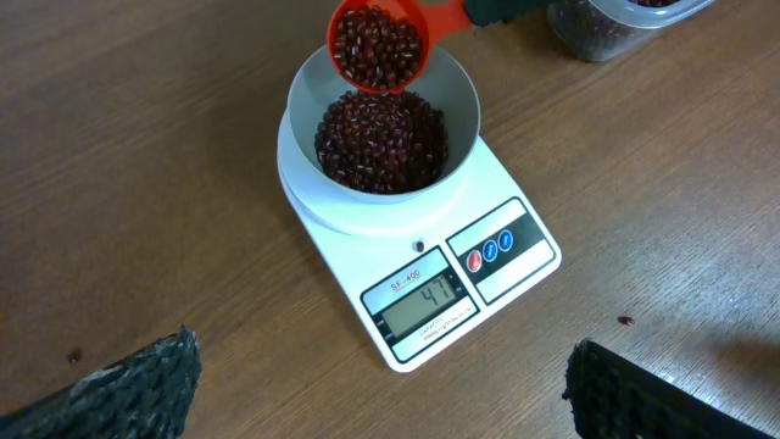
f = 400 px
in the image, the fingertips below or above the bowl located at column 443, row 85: below
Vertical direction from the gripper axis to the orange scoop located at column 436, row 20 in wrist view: up
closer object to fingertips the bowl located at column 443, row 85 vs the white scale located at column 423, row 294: the white scale
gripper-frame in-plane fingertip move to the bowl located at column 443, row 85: right 4 centimeters, then up 4 centimeters
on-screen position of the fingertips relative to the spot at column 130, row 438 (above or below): above
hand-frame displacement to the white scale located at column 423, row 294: right 2 centimeters, then down 10 centimeters, then forward 16 centimeters
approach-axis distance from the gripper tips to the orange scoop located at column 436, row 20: 17 centimeters
